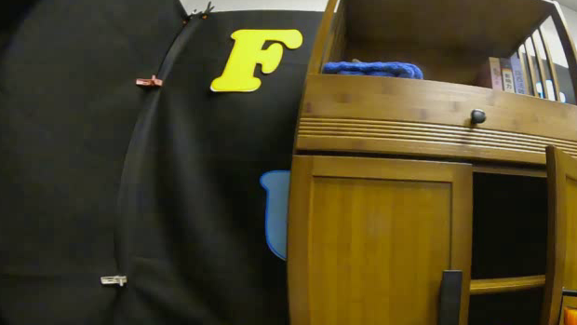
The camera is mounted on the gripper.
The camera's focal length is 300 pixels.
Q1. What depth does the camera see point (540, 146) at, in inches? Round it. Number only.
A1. 15

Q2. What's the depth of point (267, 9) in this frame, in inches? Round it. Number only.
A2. 46

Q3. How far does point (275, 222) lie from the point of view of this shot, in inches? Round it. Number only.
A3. 37

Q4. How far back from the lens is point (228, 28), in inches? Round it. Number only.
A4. 45

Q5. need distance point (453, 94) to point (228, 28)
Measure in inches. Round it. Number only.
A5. 41

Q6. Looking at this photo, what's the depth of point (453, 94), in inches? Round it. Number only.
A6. 18

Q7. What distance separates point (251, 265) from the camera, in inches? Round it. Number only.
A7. 36

